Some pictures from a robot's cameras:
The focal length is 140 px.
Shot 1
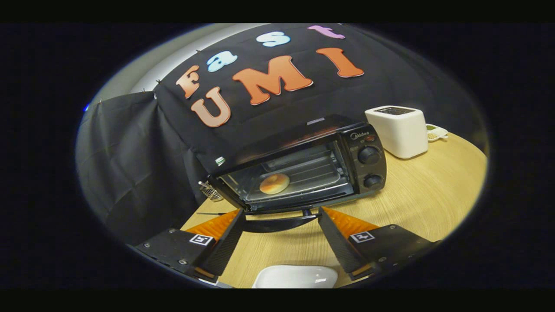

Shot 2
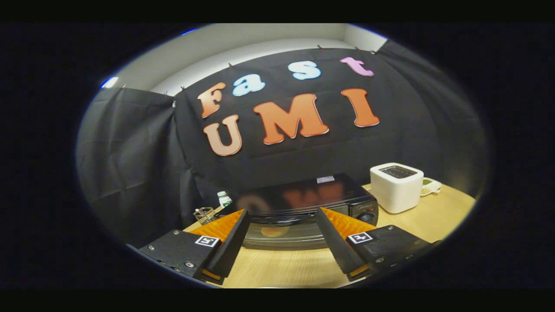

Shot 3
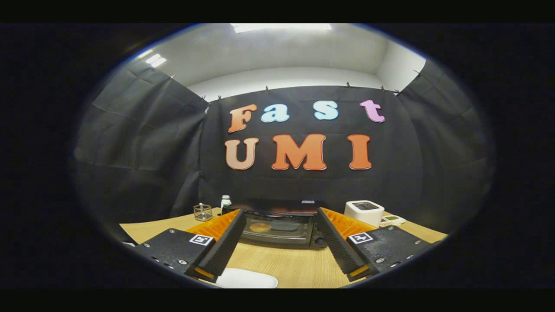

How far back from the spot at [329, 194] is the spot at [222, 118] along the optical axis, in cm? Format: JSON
{"value_cm": 28.1}
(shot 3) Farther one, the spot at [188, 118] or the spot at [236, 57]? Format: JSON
{"value": "spot at [236, 57]"}
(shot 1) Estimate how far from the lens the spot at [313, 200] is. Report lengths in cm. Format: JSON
{"value_cm": 28.4}
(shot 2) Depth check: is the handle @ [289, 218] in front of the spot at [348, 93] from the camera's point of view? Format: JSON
{"value": true}
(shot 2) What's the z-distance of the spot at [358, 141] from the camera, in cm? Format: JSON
{"value_cm": 63.0}
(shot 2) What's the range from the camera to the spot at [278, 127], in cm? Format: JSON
{"value_cm": 69.6}
